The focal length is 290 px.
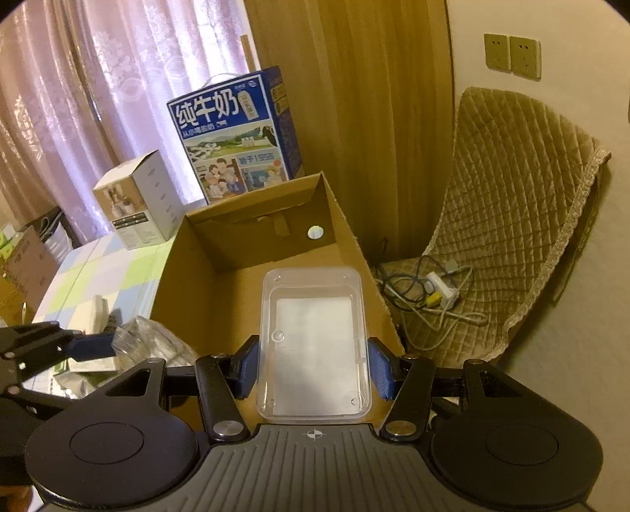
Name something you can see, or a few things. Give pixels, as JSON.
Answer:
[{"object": "clear plastic tray", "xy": [315, 346]}]

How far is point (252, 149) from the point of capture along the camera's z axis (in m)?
0.523

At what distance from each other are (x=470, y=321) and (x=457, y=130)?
0.476 metres

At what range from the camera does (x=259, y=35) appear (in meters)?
0.475

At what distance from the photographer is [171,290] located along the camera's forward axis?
12.16 inches

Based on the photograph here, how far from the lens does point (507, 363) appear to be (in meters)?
0.753

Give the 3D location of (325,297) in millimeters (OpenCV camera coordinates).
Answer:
(6, 13, 158)

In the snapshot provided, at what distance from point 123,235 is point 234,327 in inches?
16.36

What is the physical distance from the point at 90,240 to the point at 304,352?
1891mm

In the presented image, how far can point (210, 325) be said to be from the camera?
385 millimetres

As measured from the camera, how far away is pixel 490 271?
0.629 metres

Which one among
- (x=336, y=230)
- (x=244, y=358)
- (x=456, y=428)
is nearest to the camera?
(x=456, y=428)

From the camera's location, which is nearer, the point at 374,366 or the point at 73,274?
the point at 374,366

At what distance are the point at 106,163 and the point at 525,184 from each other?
1.720 metres

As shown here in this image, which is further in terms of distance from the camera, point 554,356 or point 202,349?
point 554,356

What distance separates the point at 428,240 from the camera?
96.4 cm

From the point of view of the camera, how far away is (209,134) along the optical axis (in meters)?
0.511

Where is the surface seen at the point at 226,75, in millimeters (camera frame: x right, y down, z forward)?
(-407, -918, 1106)
